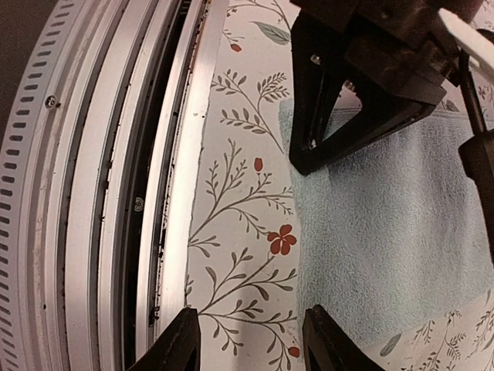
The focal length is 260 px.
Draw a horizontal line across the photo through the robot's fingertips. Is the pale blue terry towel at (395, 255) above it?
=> Yes.
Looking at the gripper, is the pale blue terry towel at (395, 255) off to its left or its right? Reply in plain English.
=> I'd say right.
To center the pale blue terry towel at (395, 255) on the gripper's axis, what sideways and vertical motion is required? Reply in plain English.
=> Go 10.4 cm right and 2.8 cm down.
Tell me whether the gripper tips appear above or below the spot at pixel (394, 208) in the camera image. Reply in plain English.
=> In the camera image, the gripper tips are below the spot at pixel (394, 208).
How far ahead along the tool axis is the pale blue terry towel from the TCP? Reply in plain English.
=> About 6.3 cm along the axis.
